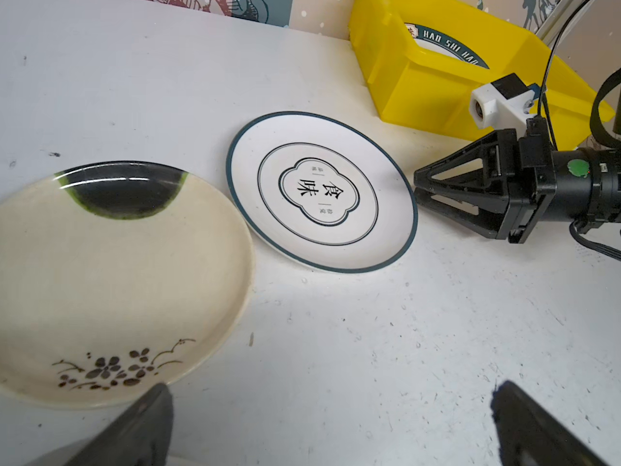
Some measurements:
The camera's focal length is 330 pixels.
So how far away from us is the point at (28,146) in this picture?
249 millimetres.
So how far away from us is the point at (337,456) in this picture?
197 millimetres.
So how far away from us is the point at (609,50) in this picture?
568 millimetres.
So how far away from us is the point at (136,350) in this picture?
197 millimetres.
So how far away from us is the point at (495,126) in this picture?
311 millimetres.
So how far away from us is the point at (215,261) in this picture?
242 millimetres.
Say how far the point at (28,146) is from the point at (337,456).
288 millimetres.
